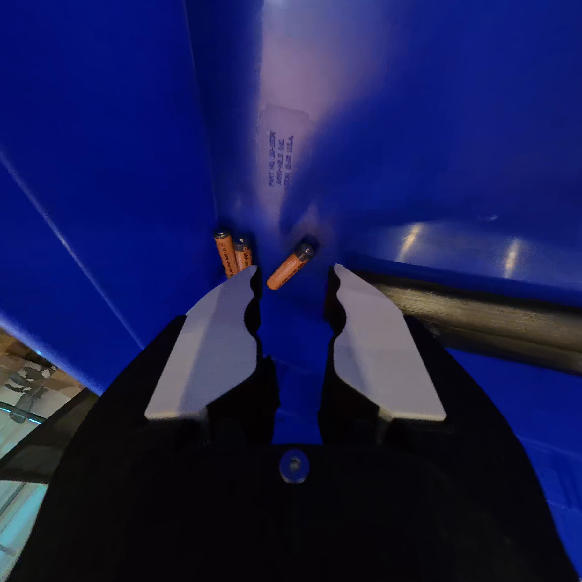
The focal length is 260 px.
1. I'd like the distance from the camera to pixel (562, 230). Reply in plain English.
In camera coordinates, pixel (562, 230) has a depth of 10.4 centimetres.
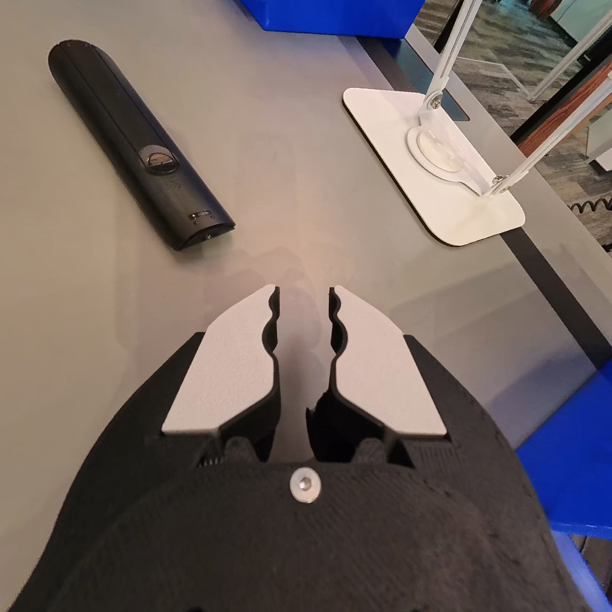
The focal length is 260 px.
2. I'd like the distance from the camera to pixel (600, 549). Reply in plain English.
In camera coordinates, pixel (600, 549) has a depth of 15.5 centimetres.
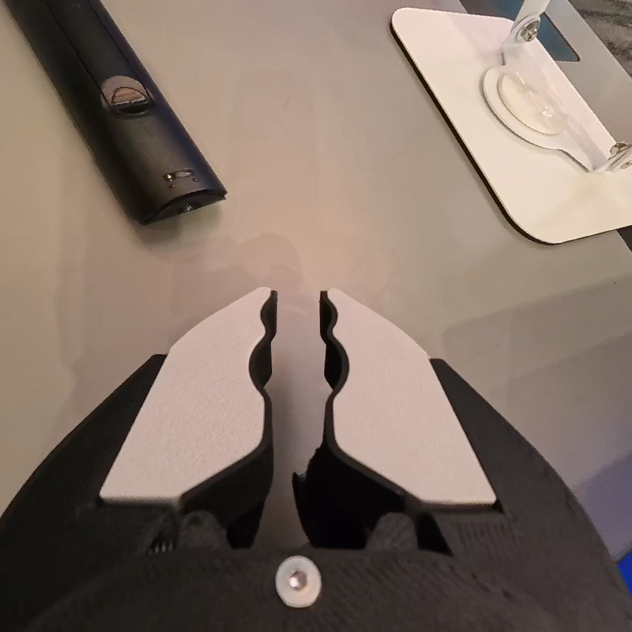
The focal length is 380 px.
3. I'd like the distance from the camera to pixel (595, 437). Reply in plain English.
In camera coordinates, pixel (595, 437) has a depth of 20.3 centimetres.
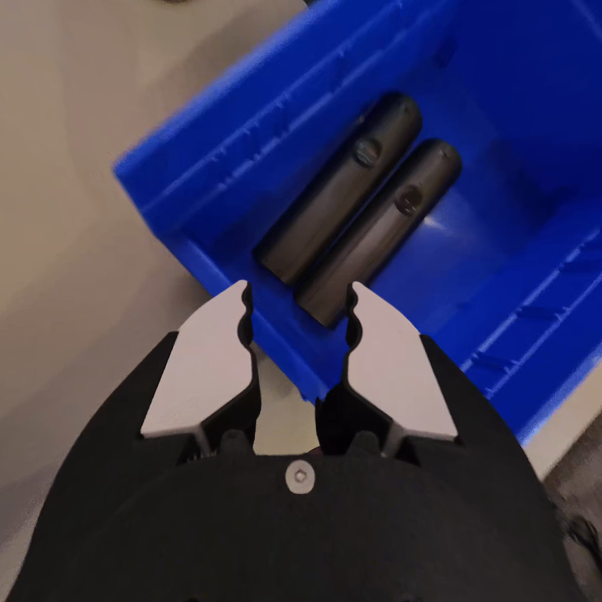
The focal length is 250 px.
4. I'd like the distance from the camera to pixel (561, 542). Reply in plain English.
In camera coordinates, pixel (561, 542) has a depth of 4.5 centimetres.
